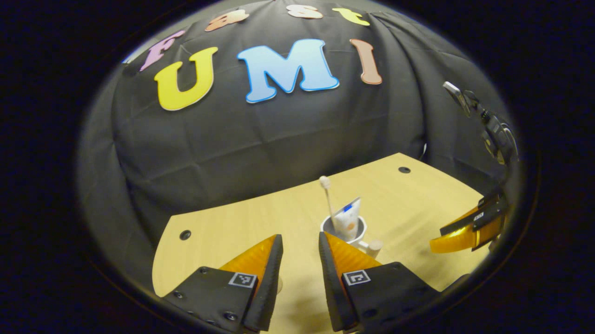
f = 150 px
1. Which is more close to camera, pixel (404, 246) or pixel (229, 66)?
(A) pixel (229, 66) (B) pixel (404, 246)
(B)
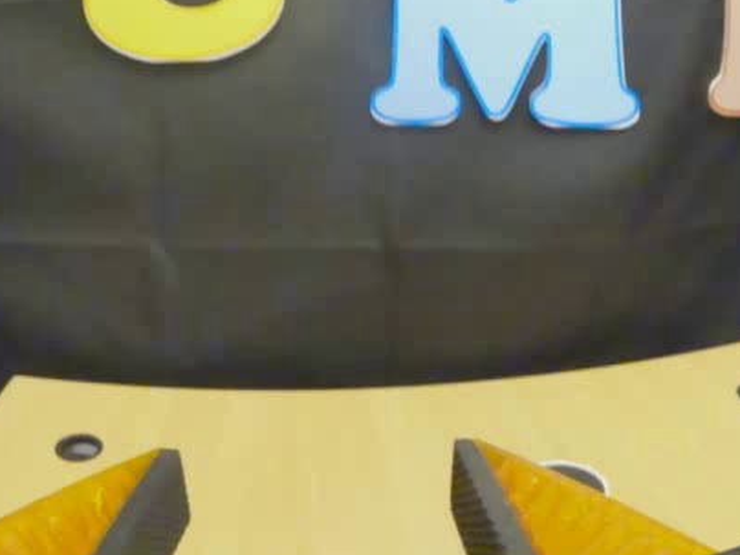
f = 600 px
2. Which is more close to camera, pixel (141, 167) or the wooden desktop @ (251, 471)?
(A) the wooden desktop @ (251, 471) (B) pixel (141, 167)
(A)
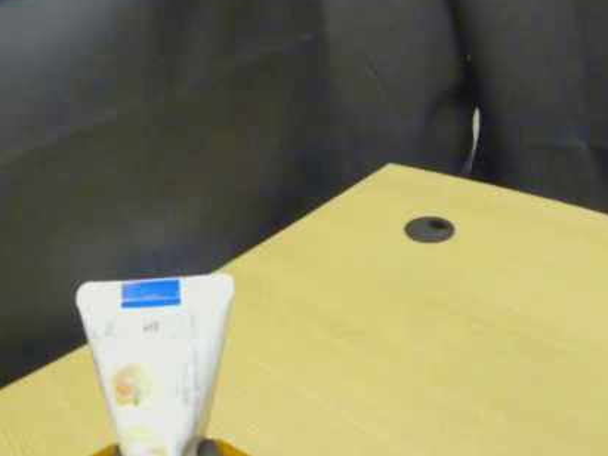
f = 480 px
3. Which is more close to camera, pixel (305, 279) or the toothpaste @ (160, 396)?
(A) the toothpaste @ (160, 396) (B) pixel (305, 279)
(A)
